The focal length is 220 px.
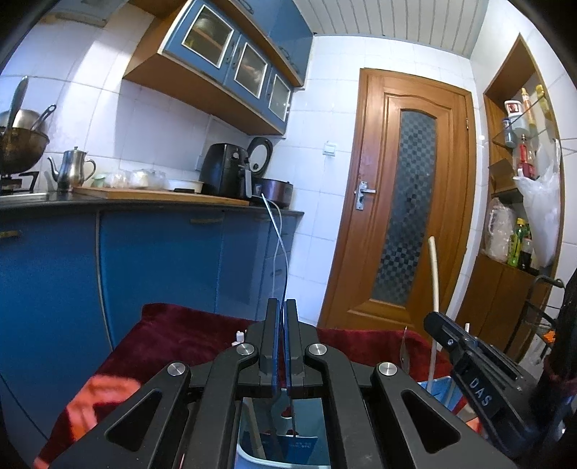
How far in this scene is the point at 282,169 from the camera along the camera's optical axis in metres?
1.499

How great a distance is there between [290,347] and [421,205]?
141.0 centimetres

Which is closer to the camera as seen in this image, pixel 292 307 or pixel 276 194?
pixel 292 307

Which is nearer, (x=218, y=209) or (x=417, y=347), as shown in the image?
(x=417, y=347)

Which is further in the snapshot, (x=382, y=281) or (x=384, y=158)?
(x=382, y=281)

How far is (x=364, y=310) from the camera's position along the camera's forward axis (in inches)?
53.64

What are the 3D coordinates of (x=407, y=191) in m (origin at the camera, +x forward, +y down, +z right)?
(1.193, -0.340, 0.764)

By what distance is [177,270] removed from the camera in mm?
625

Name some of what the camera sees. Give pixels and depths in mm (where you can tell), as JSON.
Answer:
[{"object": "blue-and-white utensil caddy", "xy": [249, 456]}, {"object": "metal fork", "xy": [287, 260], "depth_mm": 1482}, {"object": "chopstick", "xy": [435, 274]}, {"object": "wooden door", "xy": [408, 217], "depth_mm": 1212}, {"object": "air fryer", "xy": [224, 170], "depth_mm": 998}]

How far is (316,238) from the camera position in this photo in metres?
1.470

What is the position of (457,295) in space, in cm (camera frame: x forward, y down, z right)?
(109.3, 31.2, 112.6)

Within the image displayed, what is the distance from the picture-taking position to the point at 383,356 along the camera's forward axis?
0.338m

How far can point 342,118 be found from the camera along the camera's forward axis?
1.297m

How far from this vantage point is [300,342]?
8.5cm

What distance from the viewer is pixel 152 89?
0.736 meters

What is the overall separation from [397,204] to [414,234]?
215 mm

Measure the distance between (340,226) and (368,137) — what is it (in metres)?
0.616

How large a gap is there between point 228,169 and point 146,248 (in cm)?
64.2
